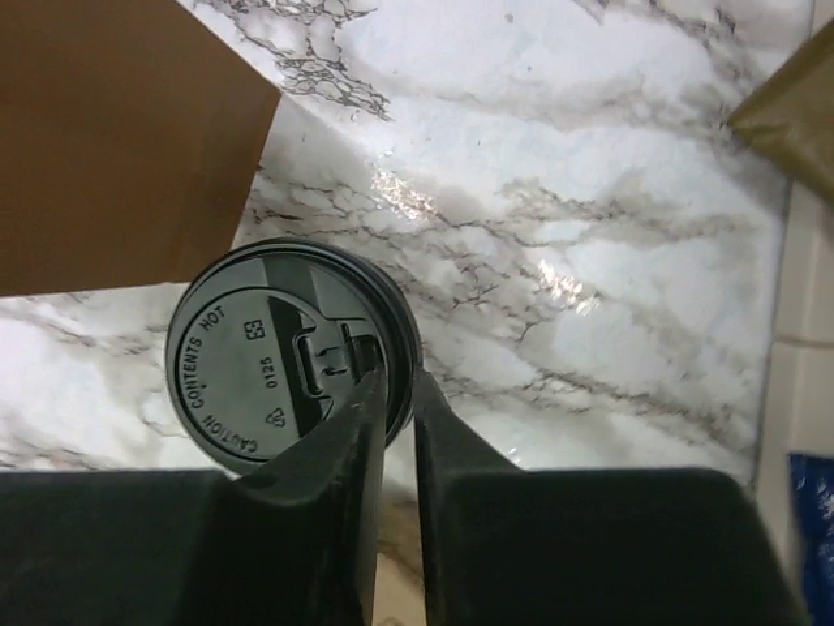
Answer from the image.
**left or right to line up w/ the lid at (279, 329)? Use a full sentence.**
Measured against the claw, the lid at (279, 329) lies left.

